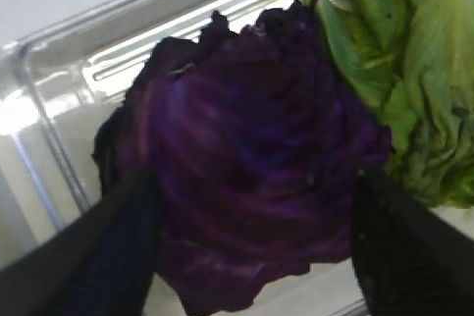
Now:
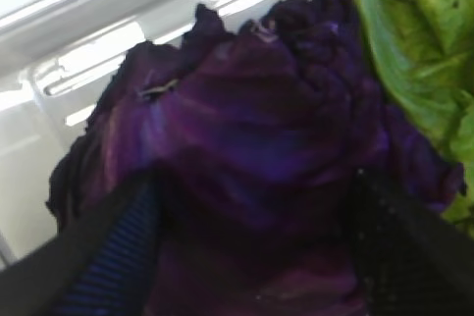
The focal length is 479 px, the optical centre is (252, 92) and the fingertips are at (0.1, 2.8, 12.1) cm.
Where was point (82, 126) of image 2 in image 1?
[121, 99]
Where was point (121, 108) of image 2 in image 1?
[152, 84]
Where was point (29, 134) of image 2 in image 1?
[80, 106]
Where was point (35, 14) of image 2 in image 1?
[95, 14]
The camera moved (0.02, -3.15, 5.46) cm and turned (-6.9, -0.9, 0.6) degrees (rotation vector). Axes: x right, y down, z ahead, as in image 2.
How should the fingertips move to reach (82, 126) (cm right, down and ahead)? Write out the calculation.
Same point in image 1: (121, 99)
Lens distortion: small
Corrected for the turn = (121, 99) rotated by (6.9, 0.9, -0.6) degrees = (128, 43)
Shift in y = 43 - 126 = -83 px
Pixels from centre = 43 - 92 = -49 px
Depth = (focal length × move down - pixels from centre × move ahead) / shift = (479 × (-3.15) - (-49) × 5.46) / (-83) = (-1508.85 - (-267.54)) / (-83) = -1241.31 / (-83) = 15.0 cm
Right of the camera = (x - centre x) × depth / focal length = (82 - 252) × 15.0 / 479 = -5.3 cm
Down from the camera = (y - centre y) × depth / focal length = (126 - 92) × 15.0 / 479 = 1.1 cm
Offset = (right, down, depth) - fingertips = (-5.3, 1.1, 15.0) - (0.1, 2.8, 12.1) = (-5.4, -1.7, 2.9) cm
Between the fingers? no
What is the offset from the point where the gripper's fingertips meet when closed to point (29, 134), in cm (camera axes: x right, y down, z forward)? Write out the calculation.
Same point in image 1: (80, 106)
Lens distortion: small
Corrected for the turn = (80, 106) rotated by (6.9, 0.9, -0.6) degrees = (88, 50)
Shift in y = 50 - 134 = -84 px
Pixels from centre = 50 - 92 = -42 px
Depth = (focal length × move down - pixels from centre × move ahead) / shift = (479 × (-3.15) - (-42) × 5.46) / (-84) = (-1508.85 - (-229.32)) / (-84) = -1279.53 / (-84) = 15.2 cm
Right of the camera = (x - centre x) × depth / focal length = (29 - 252) × 15.2 / 479 = -7.1 cm
Down from the camera = (y - centre y) × depth / focal length = (134 - 92) × 15.2 / 479 = 1.3 cm
Offset = (right, down, depth) - fingertips = (-7.1, 1.3, 15.2) - (0.1, 2.8, 12.1) = (-7.2, -1.5, 3.1) cm
Between the fingers? no
